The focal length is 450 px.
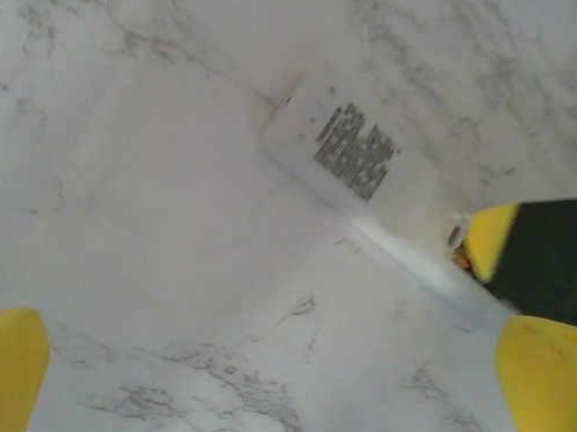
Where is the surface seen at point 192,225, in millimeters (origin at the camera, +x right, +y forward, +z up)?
(-41, 192, -4)

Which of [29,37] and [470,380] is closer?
[29,37]

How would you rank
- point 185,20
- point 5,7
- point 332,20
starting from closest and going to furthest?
point 5,7, point 185,20, point 332,20

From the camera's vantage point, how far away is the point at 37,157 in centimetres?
16.4

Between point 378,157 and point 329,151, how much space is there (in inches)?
0.93

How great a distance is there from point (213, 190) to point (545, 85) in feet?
0.74

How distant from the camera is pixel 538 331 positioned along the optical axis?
0.280 feet

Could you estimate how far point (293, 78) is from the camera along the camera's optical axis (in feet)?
0.69

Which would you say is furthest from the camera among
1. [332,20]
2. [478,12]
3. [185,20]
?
[478,12]

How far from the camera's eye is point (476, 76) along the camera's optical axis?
0.852 feet

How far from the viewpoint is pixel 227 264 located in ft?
0.66

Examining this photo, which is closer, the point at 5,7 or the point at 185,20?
the point at 5,7

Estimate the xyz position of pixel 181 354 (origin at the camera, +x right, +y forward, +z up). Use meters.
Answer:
(-0.046, 0.193, -0.059)

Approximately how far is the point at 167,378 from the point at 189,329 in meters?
0.02

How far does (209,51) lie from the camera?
0.19 m

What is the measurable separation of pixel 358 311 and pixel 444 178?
0.09m

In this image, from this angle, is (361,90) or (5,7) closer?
(5,7)

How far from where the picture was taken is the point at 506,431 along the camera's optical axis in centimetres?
28.6

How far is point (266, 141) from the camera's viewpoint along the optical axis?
0.667ft

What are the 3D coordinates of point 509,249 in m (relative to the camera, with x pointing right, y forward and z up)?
(0.090, 0.187, -0.014)

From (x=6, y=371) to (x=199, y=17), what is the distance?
0.514 feet

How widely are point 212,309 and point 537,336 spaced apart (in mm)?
140

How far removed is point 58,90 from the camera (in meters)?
0.17
